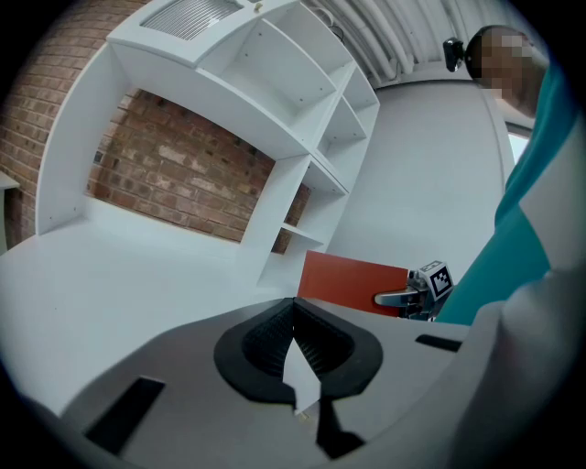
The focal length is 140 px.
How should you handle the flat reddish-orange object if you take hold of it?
Grip it gently by an edge.
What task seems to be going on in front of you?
Handling an item at a shelved desk
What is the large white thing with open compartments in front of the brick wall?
It is a white desk with a shelving unit.
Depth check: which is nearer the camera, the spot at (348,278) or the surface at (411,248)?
Of the spot at (348,278) and the surface at (411,248), the shallower in depth is the spot at (348,278).
